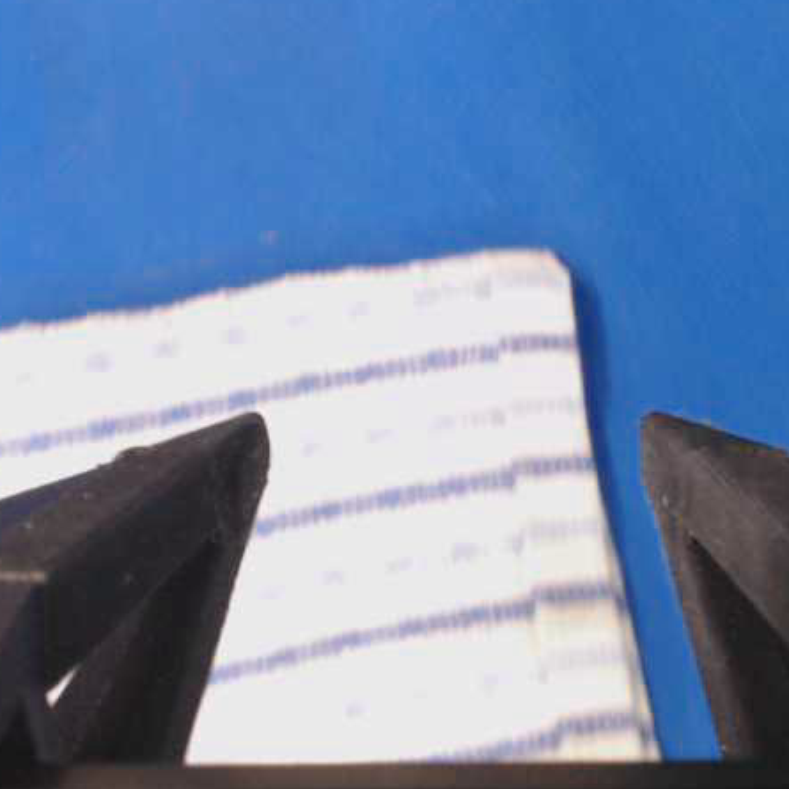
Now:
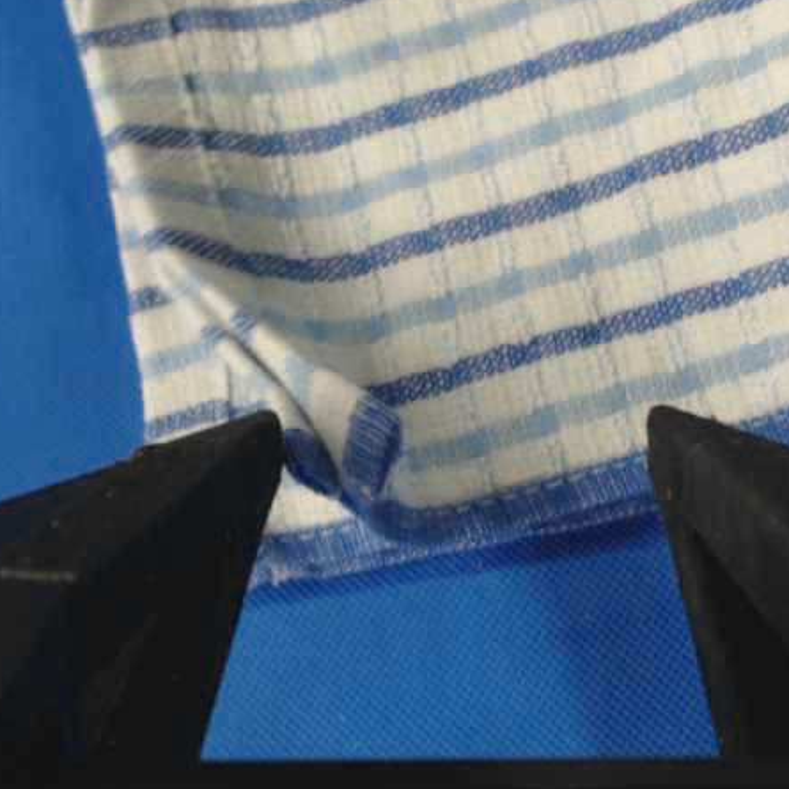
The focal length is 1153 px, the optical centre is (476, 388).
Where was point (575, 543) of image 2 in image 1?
out of view
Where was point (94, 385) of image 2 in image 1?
out of view
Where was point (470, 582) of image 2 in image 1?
out of view
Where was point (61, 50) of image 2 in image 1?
out of view
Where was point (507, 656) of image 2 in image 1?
out of view
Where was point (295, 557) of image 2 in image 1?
out of view
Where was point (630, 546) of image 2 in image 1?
out of view
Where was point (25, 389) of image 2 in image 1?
out of view
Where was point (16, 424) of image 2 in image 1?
out of view
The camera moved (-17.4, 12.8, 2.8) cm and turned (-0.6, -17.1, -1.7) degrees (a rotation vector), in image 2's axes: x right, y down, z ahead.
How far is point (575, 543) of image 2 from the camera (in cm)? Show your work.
Same point in image 1: out of view, so can't triangulate
Depth ~ 20.3 cm
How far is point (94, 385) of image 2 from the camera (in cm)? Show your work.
Same point in image 1: out of view, so can't triangulate
Depth ~ 22.4 cm
